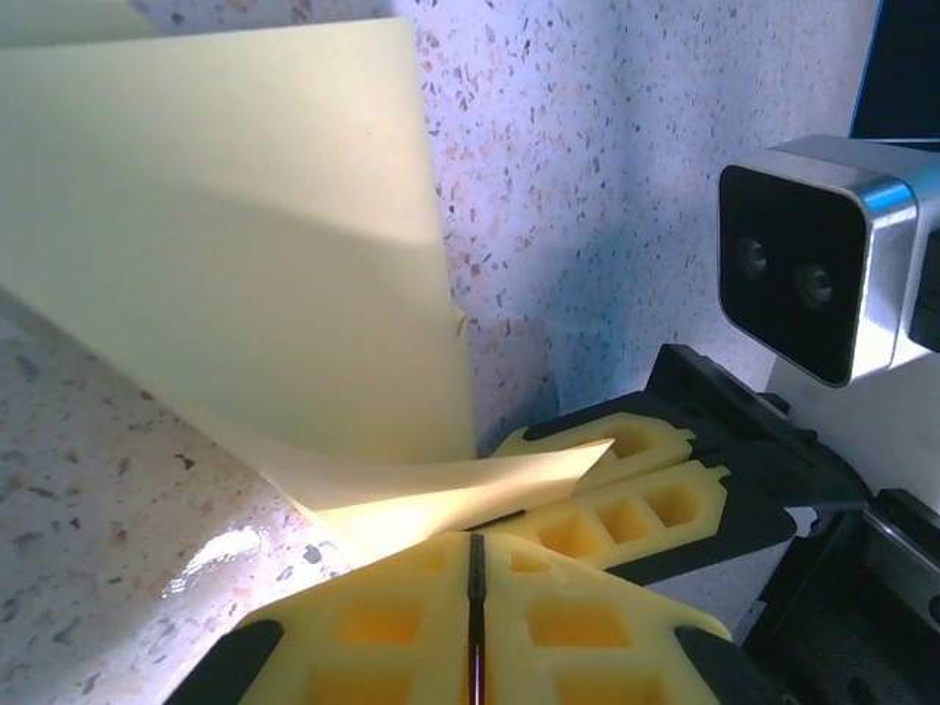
Q: How far sideways, vertically and forward or back is the paper at [221, 204] from the tool tip? [metres] Use a full sentence.
A: In gripper coordinates, the offset from the fingertips to the paper at [221, 204] is 0.04 metres to the left, 0.06 metres up and 0.01 metres forward.
